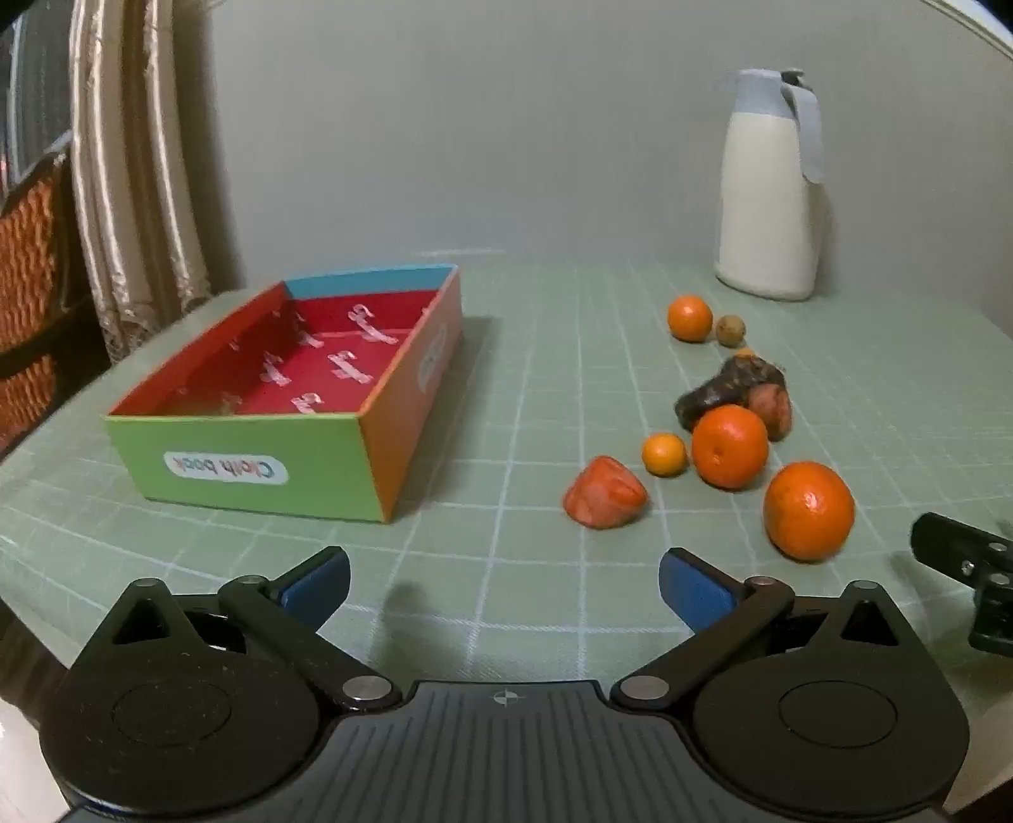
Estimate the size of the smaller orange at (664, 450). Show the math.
Real size ≈ 2.2 cm
Endpoints: (664, 432), (664, 477)
Size in pixels = 477 - 432 = 45 px
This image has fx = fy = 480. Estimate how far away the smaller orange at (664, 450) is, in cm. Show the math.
Distance from the camera = focal length · real size / size in pixels = 480 · 2.2 / 45 = 23.5 cm
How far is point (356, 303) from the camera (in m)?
0.40
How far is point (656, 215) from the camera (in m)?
0.56
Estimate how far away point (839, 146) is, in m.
0.44
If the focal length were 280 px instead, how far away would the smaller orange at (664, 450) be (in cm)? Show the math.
Distance from the camera = focal length · real size / size in pixels = 280 · 2.2 / 45 = 13.7 cm
